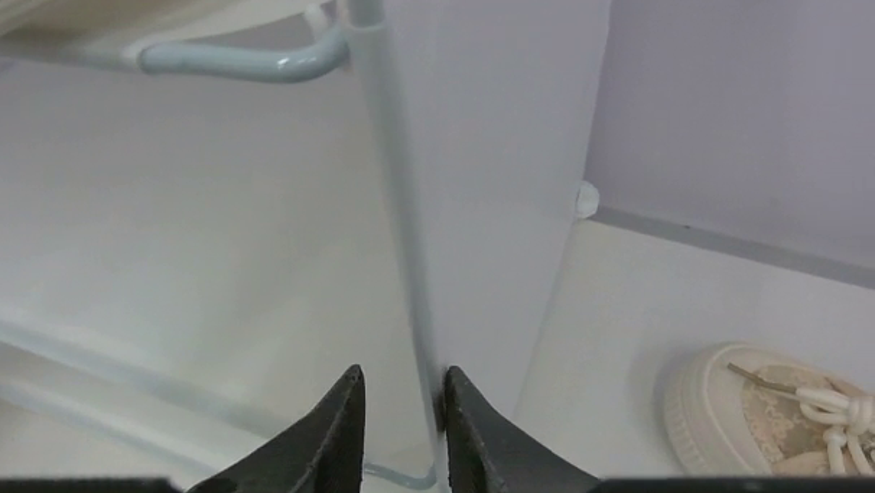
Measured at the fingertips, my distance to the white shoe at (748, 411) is 235 millimeters.
